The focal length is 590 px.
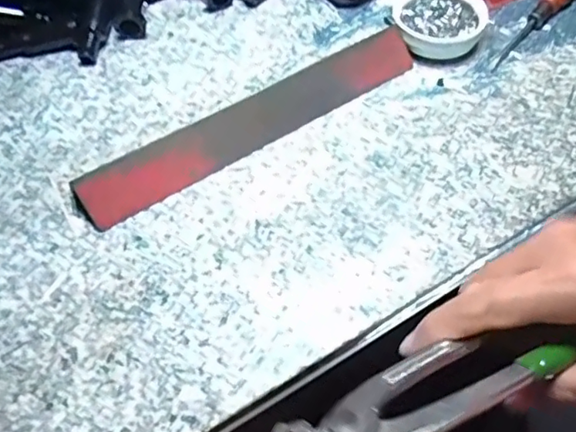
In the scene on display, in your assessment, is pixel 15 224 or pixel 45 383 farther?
pixel 15 224

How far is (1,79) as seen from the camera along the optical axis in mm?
494

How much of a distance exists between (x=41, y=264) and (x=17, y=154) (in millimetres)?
100

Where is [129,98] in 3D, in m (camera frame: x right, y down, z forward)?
(-0.118, -0.089, 0.468)

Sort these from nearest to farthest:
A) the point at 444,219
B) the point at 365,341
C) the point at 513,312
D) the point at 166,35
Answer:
the point at 513,312 → the point at 365,341 → the point at 444,219 → the point at 166,35

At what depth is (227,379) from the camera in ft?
1.08

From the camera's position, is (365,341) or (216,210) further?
(216,210)

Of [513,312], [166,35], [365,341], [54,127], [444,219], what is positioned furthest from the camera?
[166,35]

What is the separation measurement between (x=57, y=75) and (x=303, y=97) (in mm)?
196

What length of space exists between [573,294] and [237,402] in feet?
0.60

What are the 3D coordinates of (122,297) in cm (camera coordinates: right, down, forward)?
(-9.7, 4.9, 36.5)

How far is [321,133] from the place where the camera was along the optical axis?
43.0 centimetres

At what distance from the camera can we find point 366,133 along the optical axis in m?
0.43

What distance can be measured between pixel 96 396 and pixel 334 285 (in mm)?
144

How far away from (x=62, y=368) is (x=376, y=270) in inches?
7.35

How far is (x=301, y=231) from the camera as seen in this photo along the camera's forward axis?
15.05 inches

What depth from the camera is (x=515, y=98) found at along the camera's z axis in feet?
1.43

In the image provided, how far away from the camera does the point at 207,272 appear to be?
0.37 metres

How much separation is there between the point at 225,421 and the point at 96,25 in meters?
0.33

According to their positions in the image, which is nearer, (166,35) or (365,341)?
(365,341)

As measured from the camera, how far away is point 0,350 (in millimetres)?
353

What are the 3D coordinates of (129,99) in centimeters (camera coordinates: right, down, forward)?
(-11.8, -8.8, 46.8)

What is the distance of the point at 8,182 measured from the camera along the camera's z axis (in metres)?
0.43
